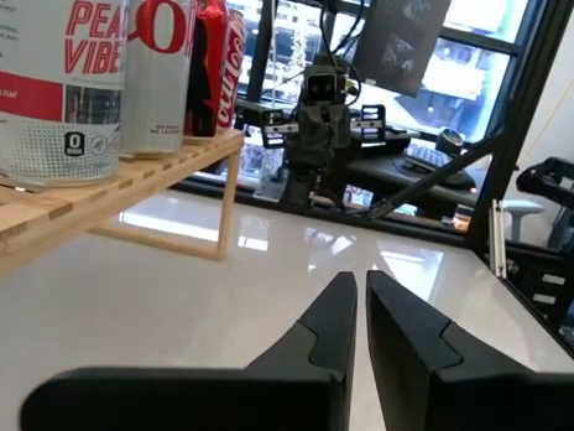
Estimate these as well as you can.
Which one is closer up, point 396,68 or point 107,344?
Point 107,344
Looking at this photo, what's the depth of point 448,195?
37.6 inches
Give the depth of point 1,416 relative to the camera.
10.6 inches
